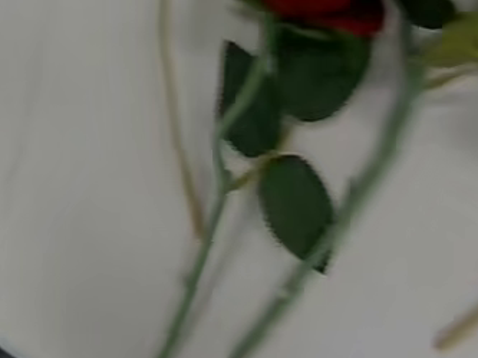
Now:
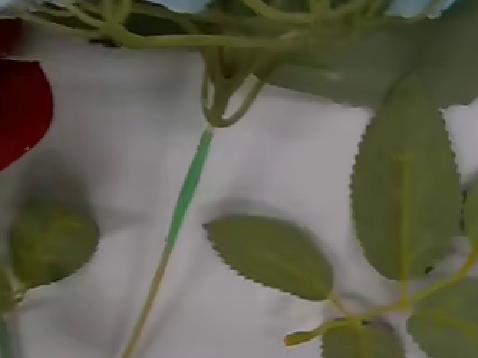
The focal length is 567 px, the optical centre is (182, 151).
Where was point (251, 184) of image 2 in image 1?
out of view
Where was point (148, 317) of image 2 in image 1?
out of view
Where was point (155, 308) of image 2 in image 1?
out of view
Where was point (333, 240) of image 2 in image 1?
out of view
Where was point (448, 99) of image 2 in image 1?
out of view
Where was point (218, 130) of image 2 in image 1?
out of view
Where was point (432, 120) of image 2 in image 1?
out of view
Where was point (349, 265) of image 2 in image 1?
out of view
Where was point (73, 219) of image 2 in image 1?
out of view
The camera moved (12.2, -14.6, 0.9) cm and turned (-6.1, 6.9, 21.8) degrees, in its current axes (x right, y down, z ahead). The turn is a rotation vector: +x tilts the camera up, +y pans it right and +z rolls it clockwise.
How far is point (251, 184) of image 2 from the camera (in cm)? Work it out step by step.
Match in image 1: out of view, so can't triangulate
Depth by eye ≈ 18.7 cm
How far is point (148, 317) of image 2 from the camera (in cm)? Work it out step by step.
Match in image 1: out of view, so can't triangulate
Depth by eye ≈ 21.8 cm
